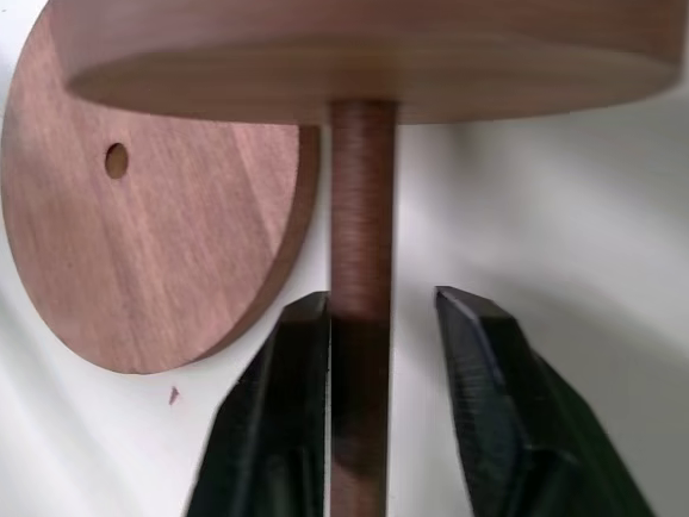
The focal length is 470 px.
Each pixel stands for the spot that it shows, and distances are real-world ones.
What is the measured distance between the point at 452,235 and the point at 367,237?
0.135 ft

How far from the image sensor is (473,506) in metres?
0.074

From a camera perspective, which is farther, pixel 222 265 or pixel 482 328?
pixel 222 265

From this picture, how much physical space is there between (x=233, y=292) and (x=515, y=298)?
7.8cm

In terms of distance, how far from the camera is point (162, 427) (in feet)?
0.549

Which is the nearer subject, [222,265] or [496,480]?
[496,480]

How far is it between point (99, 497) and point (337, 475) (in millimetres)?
147

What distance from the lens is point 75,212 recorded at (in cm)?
16.9

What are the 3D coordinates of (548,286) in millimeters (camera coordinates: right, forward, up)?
(48, 110, -7)

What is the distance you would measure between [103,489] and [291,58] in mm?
194

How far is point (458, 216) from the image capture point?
11.6 cm

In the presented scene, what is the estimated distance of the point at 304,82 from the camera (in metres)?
0.064

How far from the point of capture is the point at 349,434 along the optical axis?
84 mm

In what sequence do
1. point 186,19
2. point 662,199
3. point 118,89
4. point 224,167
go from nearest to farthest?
point 186,19 < point 118,89 < point 662,199 < point 224,167

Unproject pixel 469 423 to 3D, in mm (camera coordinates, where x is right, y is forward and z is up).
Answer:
(20, 76, -27)

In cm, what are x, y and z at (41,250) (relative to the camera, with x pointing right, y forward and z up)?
(-11.8, 17.9, 0.3)

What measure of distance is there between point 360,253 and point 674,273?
70 mm

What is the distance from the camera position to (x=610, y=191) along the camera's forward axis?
0.104 meters

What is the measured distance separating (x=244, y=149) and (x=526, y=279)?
84mm

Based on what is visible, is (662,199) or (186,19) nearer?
(186,19)

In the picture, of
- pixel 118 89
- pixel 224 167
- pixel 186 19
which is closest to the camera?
pixel 186 19

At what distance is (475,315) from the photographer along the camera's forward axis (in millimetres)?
76

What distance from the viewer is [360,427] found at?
0.084 meters
